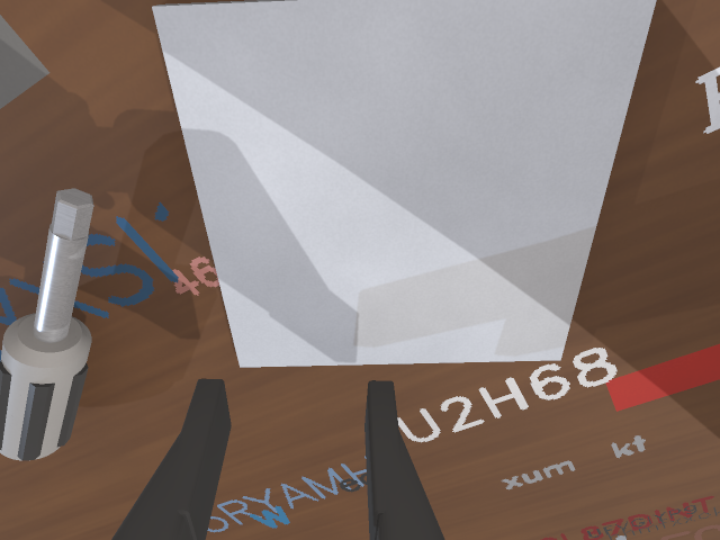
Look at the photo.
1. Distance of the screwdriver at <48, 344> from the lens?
approximately 5.3 inches
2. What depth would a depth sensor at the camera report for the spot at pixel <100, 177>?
approximately 4.9 inches
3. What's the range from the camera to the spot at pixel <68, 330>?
approximately 5.5 inches
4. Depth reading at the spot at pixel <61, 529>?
approximately 8.7 inches
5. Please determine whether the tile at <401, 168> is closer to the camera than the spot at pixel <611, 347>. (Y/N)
Y
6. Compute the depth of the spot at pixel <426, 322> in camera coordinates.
approximately 5.7 inches
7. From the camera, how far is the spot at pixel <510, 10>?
approximately 3.9 inches
